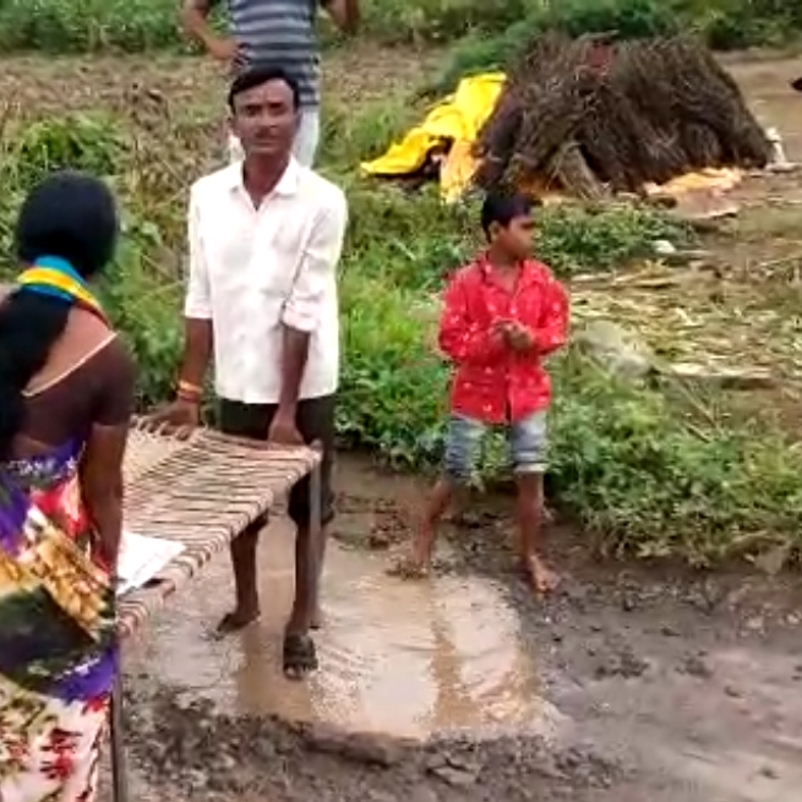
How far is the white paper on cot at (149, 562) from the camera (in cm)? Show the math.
Edges: (120, 549), (185, 549)
Physical size: about 14.1 cm
Size in pixels = 185 - 120 = 65 px
Focal length: about 1670 px
Distance from the camera = focal length * physical size / size in pixels = 1670 * 14.1 / 65 = 362.3 cm
